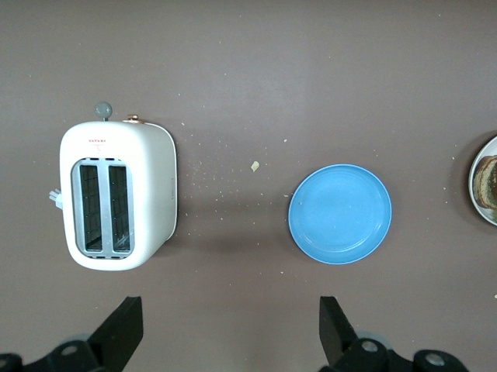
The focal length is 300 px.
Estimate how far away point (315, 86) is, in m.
0.554
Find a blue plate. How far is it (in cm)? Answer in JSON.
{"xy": [340, 205], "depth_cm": 58.7}
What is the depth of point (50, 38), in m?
0.539
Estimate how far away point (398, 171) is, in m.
0.581
